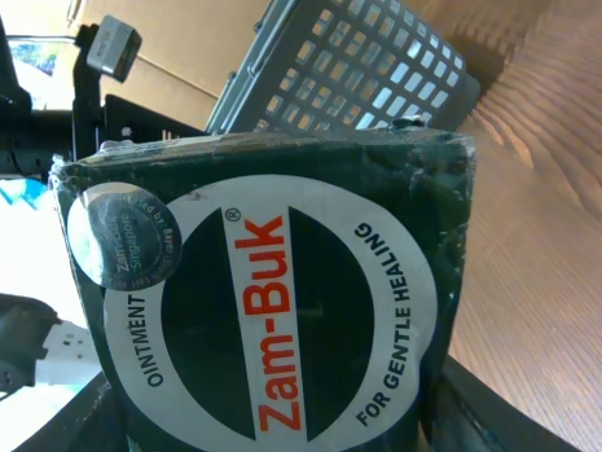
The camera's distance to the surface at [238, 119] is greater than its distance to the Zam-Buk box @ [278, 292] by 45.6 centimetres.
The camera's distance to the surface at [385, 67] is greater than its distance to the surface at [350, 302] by 45.0 centimetres.
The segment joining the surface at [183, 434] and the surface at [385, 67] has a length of 51.7 centimetres.
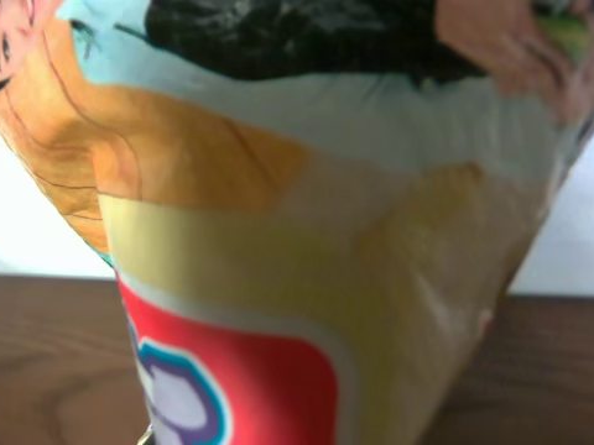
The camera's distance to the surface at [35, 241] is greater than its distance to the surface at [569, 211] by 9.8 centimetres.
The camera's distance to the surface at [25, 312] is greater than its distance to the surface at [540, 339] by 7.9 centimetres.
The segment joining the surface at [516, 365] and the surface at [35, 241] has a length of 35.2 centimetres.
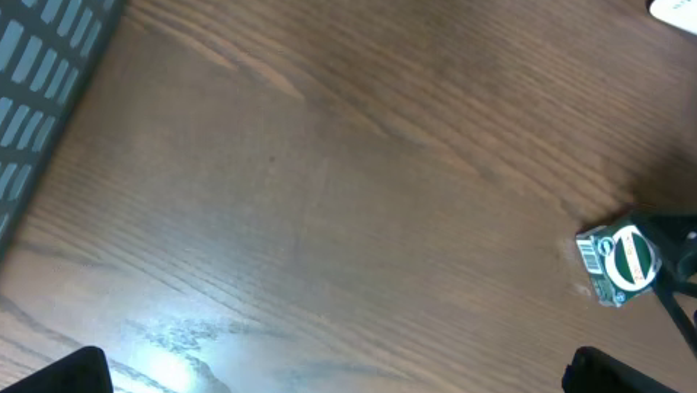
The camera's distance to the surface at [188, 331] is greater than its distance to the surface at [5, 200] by 6.6 centimetres.
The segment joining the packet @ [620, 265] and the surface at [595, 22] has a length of 21.8 centimetres.
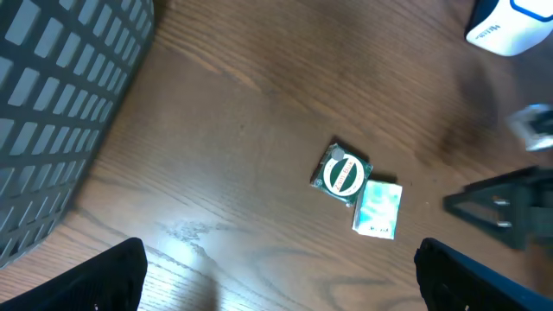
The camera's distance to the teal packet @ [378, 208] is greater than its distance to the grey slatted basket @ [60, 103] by 15.3 centimetres.
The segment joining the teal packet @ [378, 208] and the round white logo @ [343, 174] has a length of 6.7 centimetres.
